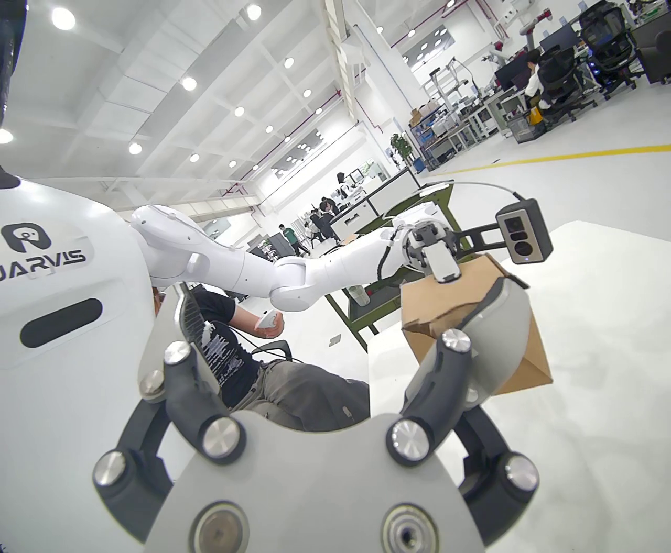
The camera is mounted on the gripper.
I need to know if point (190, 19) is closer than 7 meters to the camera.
yes
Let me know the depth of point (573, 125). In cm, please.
approximately 277.3 centimeters
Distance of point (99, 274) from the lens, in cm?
approximately 24.8 centimeters
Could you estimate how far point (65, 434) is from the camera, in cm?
approximately 20.9 centimeters
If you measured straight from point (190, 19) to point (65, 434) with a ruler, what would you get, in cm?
approximately 449.6 centimeters
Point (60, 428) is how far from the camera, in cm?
approximately 20.6 centimeters
